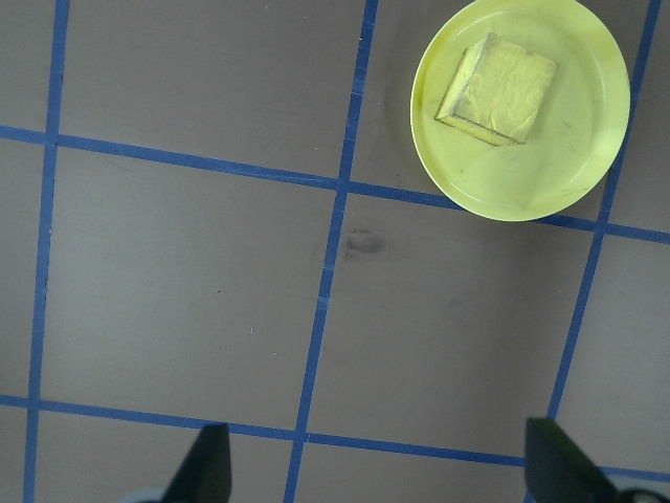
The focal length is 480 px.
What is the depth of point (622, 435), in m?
0.48
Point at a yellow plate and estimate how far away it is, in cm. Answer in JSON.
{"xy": [531, 180], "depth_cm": 42.2}
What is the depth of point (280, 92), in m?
0.40
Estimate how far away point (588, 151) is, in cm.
41.9
